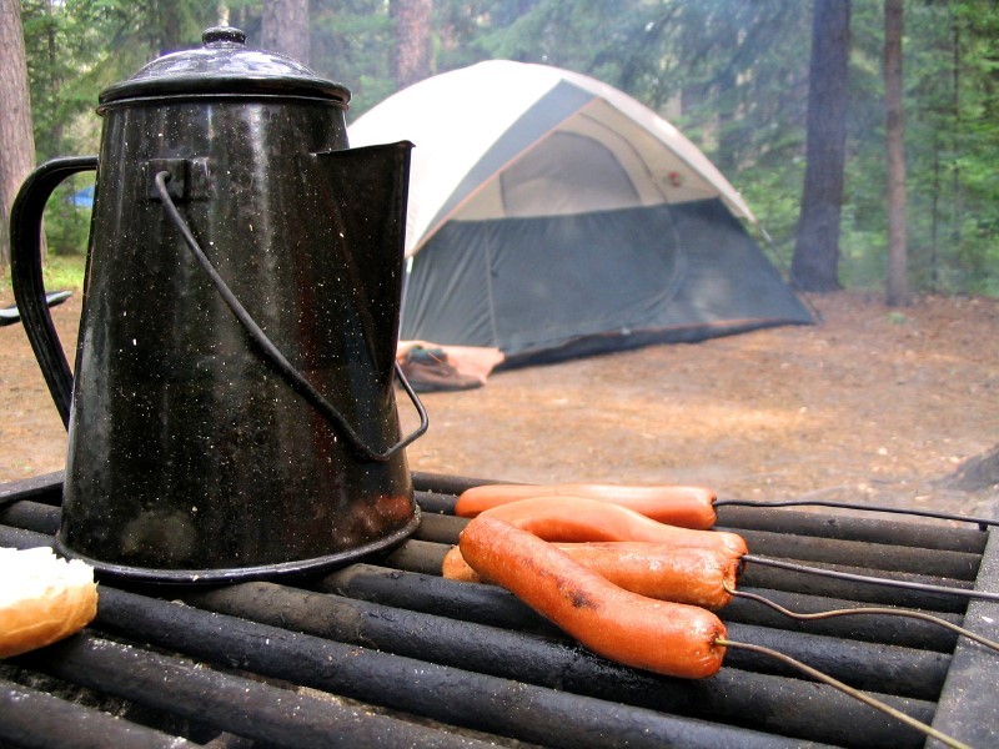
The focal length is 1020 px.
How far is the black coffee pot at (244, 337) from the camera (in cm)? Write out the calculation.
Edges: (216, 27), (216, 581)
Real size ~ 21.2 cm
Size in the image = 581 - 27 = 554 px
Distance from the camera = focal length * real size / size in the image = 1020 * 21.2 / 554 = 39.0 cm
